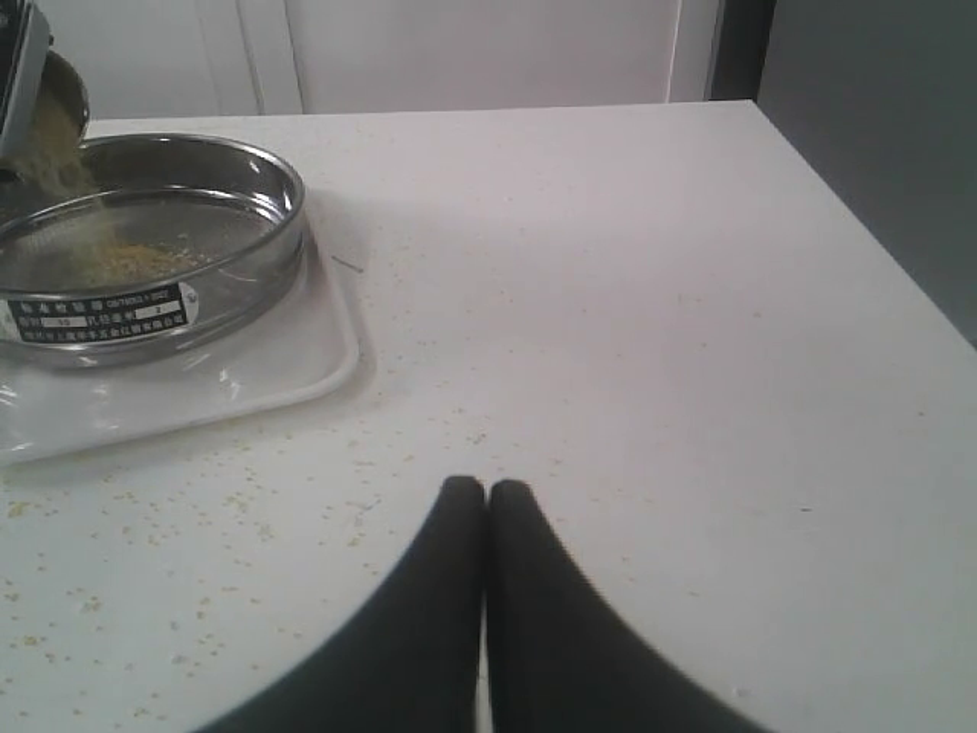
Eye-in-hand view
Which way, left or right, should the tray at <283, 374> be pushed, as seen from the camera, to bring it to the middle of the picture? Answer in JSON.
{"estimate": "right"}

Nudging the sieve at <229, 298> sideways with fingers on its left side in the camera's view: away from the gripper or toward the gripper? Answer in JSON.
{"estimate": "toward the gripper"}

